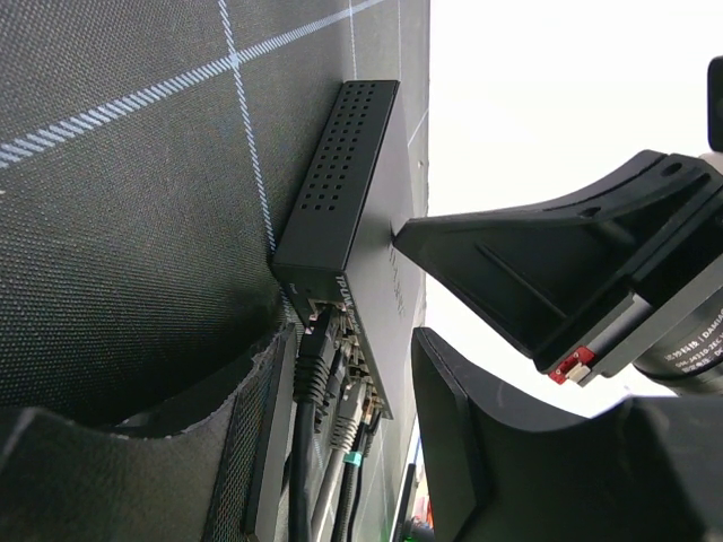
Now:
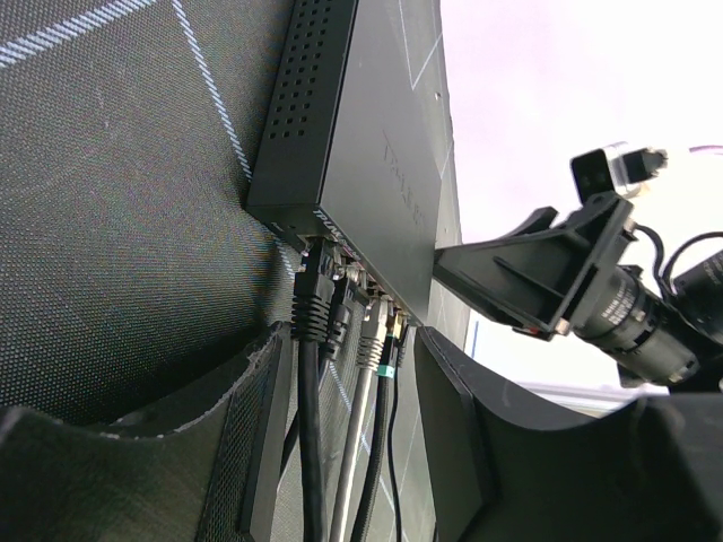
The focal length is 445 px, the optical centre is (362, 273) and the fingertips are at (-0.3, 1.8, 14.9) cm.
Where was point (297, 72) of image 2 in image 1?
[335, 150]
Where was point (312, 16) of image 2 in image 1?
[353, 104]
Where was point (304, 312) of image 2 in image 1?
[307, 372]
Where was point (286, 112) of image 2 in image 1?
[319, 188]
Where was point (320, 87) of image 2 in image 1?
[355, 163]
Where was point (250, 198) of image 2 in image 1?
[277, 257]
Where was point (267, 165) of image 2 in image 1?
[296, 231]
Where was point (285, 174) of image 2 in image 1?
[310, 239]
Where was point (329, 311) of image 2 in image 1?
[327, 376]
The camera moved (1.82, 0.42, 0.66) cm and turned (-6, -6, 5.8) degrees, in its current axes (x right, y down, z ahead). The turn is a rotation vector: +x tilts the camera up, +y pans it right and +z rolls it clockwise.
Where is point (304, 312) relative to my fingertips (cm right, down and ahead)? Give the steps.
Match in image 1: (307, 372)
Lens distortion: small
Corrected for the turn = (307, 372) rotated by (6, 6, -5.8) degrees = (362, 326)
Disparity in x = 362 - 304 = 58 px
Pixels from centre = 362 - 362 = 0 px
Depth = (focal length * move right - pixels from centre * move ahead) / disparity = (445 * 1.82 - 0 * 0.66) / 58 = (809.9 - 0) / 58 = 809.9 / 58 = 14.0 cm
Right of the camera = (x - centre x) * depth / focal length = (304 - 362) * 14.0 / 445 = -1.8 cm
Down from the camera = (y - centre y) * depth / focal length = (312 - 273) * 14.0 / 445 = 1.2 cm
From the fingertips = (right, down, depth) - fingertips = (-1.8, 1.2, 14.0) - (-0.3, 1.8, 14.9) = (-1.5, -0.6, -0.9) cm
Between the fingers? maybe
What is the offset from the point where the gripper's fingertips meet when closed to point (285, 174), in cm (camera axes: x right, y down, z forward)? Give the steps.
Match in image 1: (310, 239)
Lens distortion: small
Corrected for the turn = (310, 239) rotated by (6, 6, -5.8) degrees = (351, 195)
Disparity in x = 351 - 285 = 66 px
Pixels from centre = 351 - 362 = -11 px
Depth = (focal length * move right - pixels from centre * move ahead) / disparity = (445 * 1.82 - (-11) * 0.66) / 66 = (809.9 - (-7.26)) / 66 = 817.16 / 66 = 12.4 cm
Right of the camera = (x - centre x) * depth / focal length = (285 - 362) * 12.4 / 445 = -2.1 cm
Down from the camera = (y - centre y) * depth / focal length = (174 - 273) * 12.4 / 445 = -2.8 cm
From the fingertips = (right, down, depth) - fingertips = (-2.1, -2.8, 12.4) - (-0.3, 1.8, 14.9) = (-1.8, -4.6, -2.5) cm
Between the fingers? no
